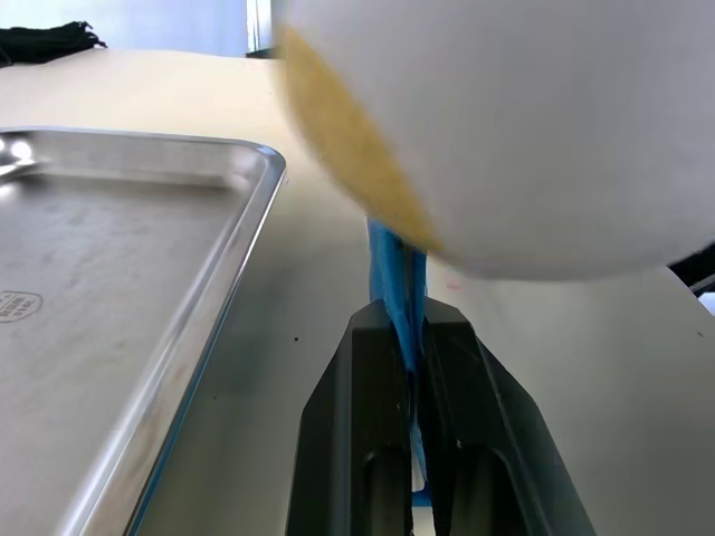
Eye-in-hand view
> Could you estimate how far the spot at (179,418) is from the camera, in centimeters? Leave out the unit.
12.6
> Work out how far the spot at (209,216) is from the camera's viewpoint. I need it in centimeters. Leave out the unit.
25.4
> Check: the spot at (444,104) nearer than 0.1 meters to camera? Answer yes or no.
Yes.
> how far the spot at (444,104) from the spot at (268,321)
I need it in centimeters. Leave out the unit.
13.4
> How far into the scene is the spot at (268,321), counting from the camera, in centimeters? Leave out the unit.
18.3
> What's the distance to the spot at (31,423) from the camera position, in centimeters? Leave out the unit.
14.3
